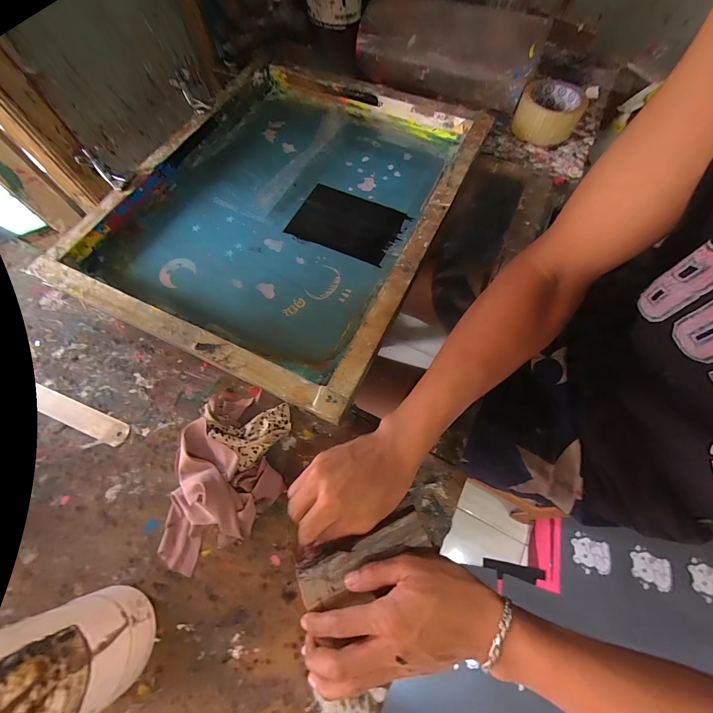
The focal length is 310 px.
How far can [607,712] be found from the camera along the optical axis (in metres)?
0.201

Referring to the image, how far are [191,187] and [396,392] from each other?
0.459 meters

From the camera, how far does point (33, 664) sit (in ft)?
0.608

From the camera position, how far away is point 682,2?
2.198ft

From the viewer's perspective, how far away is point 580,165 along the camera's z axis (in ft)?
1.663

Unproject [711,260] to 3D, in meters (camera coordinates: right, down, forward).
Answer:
(0.200, -0.054, 0.175)

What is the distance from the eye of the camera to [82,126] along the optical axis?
1.614 ft

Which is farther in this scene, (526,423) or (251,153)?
(251,153)

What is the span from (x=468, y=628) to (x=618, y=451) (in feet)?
0.822

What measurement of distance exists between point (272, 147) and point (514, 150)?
0.413 meters

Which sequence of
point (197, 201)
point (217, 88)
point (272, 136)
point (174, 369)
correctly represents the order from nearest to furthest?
point (174, 369) → point (197, 201) → point (272, 136) → point (217, 88)

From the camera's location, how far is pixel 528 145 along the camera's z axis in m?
0.525

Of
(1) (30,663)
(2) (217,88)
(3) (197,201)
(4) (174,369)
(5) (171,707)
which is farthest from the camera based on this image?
(2) (217,88)

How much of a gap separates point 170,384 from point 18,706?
26.5cm

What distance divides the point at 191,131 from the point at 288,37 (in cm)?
30.5

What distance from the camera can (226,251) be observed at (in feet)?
1.491

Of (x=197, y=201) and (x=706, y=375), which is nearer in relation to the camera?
(x=706, y=375)

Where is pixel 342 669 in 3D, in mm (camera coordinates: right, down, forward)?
(-11, 242, 240)

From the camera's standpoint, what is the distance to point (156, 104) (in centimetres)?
56.9

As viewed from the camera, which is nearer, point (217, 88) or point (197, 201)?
point (197, 201)

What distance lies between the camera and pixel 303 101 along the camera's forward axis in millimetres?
569

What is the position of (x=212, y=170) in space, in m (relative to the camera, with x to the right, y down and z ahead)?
(-0.240, -0.309, 0.517)

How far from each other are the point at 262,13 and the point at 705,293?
0.751 m
